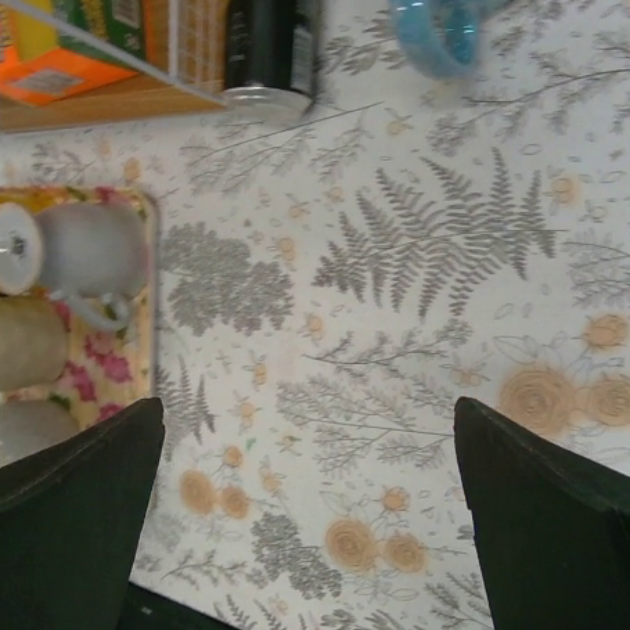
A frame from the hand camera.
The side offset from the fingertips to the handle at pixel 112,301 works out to 6 inches to the left.
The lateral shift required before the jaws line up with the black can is 1 inch to the left.
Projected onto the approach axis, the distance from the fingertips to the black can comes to 10 inches.
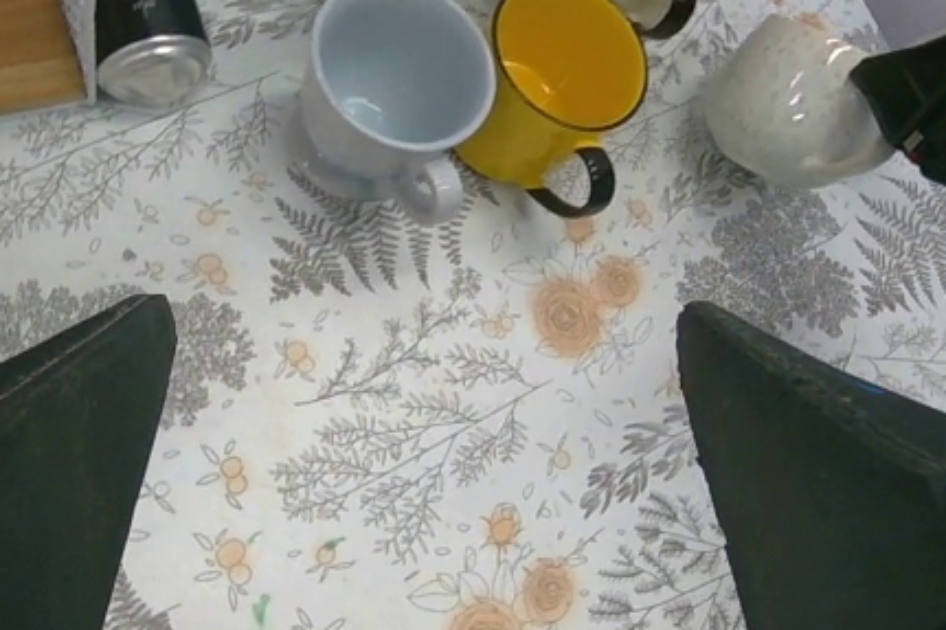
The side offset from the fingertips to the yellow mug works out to 3 inches to the right.
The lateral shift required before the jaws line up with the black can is 5 inches to the left.
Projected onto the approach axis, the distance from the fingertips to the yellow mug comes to 11 inches.
